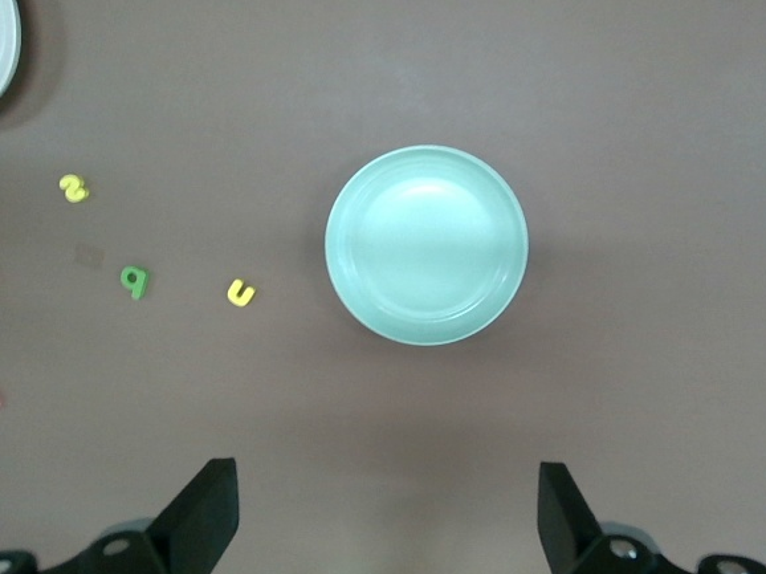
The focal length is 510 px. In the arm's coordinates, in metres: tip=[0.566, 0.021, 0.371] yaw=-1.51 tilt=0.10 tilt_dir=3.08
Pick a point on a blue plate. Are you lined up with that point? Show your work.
Blue plate: at (426, 243)
Spot straight below the gripper: (417, 267)
Gap right in the picture: about 0.009 m
Gap up in the picture: about 0.025 m
Picture right, in the arm's axes = (cos(yaw), sin(yaw)) = (cos(-1.51), sin(-1.51)) = (0.061, -0.998)
Picture up, in the arm's axes = (-sin(yaw), cos(yaw)) = (0.998, 0.061)
Move = gap right * picture right + gap up * picture up = 0.009 * (0.061, -0.998) + 0.025 * (0.998, 0.061) = (0.025, -0.007) m
New position = tip + move = (0.566, 0.021) + (0.025, -0.007) = (0.591, 0.014) m
Length of the move = sqrt(0.025^2 + (-0.007)^2) = 0.026 m
Lined up (within 0.02 m)? 0.026 >= 0.02, so no
